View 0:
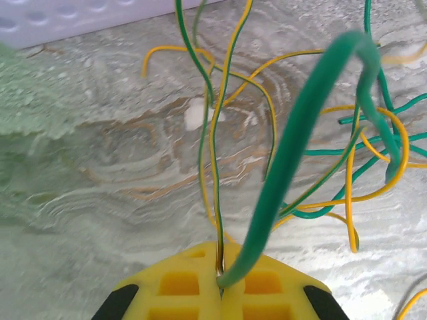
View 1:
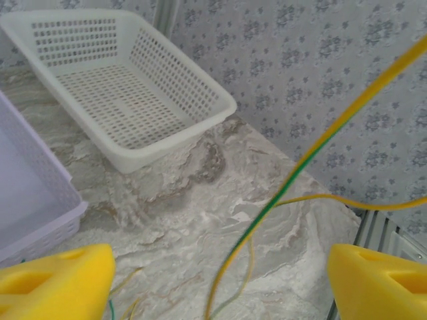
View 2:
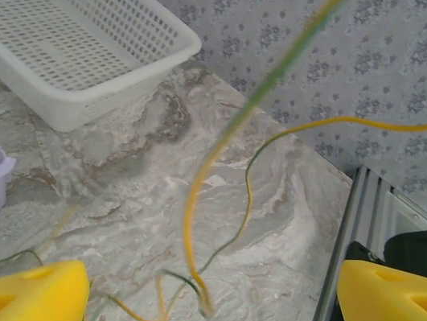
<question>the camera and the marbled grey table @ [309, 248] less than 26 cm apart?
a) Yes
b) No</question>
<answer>b</answer>
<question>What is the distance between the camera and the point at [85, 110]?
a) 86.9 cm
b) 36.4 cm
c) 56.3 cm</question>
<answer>b</answer>
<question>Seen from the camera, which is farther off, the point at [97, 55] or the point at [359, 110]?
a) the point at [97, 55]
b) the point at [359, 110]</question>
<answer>b</answer>
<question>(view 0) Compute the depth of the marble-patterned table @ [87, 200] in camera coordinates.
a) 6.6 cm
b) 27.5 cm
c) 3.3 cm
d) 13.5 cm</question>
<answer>d</answer>
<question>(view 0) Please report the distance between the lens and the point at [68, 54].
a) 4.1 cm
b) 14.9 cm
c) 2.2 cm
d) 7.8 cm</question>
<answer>b</answer>
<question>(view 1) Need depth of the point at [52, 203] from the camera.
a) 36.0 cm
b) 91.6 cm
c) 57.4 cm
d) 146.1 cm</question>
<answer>a</answer>
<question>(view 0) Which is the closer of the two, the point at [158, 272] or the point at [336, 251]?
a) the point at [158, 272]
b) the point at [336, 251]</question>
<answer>a</answer>
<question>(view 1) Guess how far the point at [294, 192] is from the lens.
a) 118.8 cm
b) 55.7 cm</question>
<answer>b</answer>
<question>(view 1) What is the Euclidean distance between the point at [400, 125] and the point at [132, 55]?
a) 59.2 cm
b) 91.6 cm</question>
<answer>a</answer>
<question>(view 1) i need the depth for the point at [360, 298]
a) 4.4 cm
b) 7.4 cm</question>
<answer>b</answer>
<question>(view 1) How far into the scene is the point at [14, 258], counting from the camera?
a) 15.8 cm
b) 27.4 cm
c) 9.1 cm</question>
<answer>b</answer>
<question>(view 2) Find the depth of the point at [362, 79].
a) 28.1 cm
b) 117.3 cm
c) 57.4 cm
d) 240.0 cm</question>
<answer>c</answer>
